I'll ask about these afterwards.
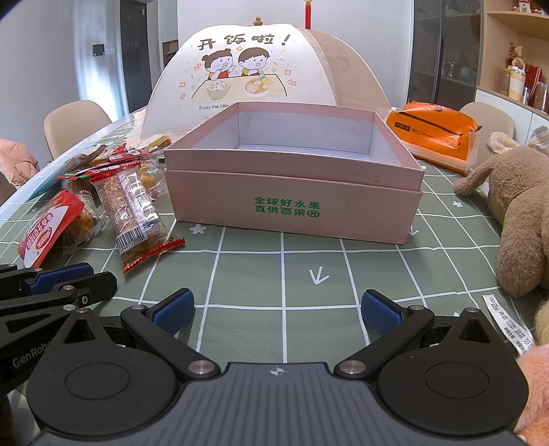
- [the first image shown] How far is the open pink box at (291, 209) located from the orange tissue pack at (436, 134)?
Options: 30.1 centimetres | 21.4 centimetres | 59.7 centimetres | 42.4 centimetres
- 30.1 centimetres
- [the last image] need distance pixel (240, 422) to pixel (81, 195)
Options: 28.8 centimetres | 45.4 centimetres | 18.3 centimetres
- 28.8 centimetres
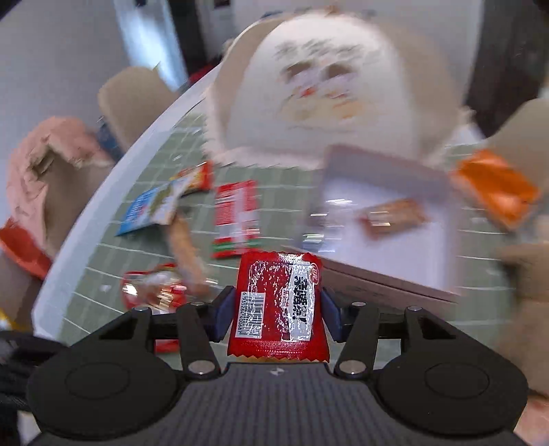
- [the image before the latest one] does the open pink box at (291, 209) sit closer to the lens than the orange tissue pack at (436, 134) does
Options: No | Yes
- Yes
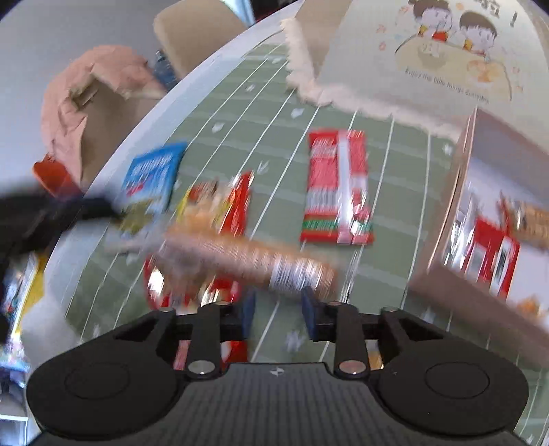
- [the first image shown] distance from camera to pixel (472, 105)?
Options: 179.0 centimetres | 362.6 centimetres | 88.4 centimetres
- 88.4 centimetres
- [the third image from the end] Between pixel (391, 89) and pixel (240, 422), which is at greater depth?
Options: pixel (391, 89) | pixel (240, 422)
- pixel (391, 89)
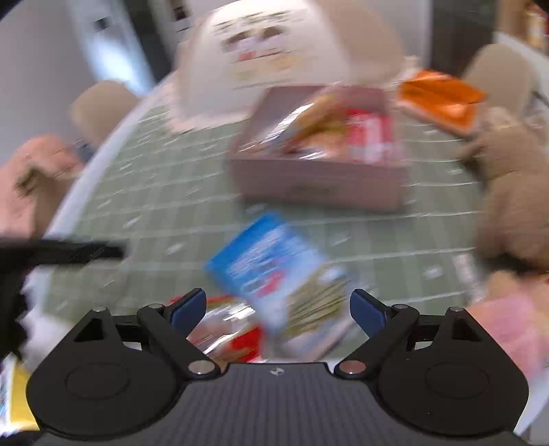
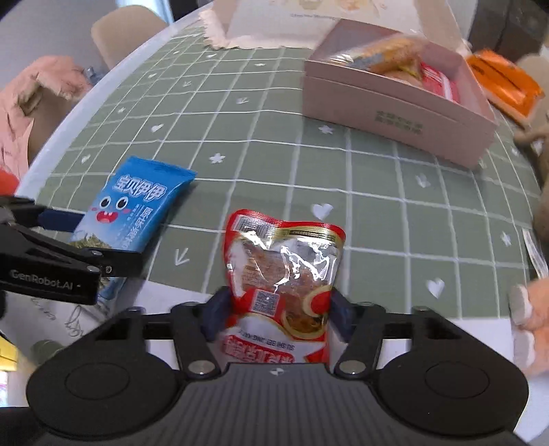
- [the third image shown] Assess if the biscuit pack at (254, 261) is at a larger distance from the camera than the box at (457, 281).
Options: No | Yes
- Yes
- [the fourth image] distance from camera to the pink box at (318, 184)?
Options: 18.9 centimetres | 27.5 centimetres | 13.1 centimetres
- 27.5 centimetres
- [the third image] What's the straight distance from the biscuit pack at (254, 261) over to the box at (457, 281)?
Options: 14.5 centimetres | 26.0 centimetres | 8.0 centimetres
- 14.5 centimetres
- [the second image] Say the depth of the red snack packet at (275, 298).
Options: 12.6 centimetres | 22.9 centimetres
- 12.6 centimetres
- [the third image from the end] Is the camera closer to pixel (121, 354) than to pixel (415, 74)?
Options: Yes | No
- Yes
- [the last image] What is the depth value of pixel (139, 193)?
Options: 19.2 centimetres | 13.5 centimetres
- 19.2 centimetres
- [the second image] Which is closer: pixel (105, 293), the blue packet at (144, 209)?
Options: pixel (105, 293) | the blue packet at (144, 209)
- pixel (105, 293)
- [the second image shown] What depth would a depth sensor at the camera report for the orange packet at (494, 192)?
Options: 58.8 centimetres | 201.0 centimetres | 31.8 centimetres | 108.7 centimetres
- 31.8 centimetres
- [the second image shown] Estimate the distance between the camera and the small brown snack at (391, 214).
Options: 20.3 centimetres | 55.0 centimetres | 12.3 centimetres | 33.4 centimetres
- 33.4 centimetres
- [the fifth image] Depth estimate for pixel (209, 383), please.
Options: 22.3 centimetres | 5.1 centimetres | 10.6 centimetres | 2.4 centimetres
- 5.1 centimetres
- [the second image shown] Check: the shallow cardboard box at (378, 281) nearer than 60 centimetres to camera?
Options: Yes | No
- Yes
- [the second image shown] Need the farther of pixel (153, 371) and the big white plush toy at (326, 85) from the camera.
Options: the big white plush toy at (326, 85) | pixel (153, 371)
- the big white plush toy at (326, 85)
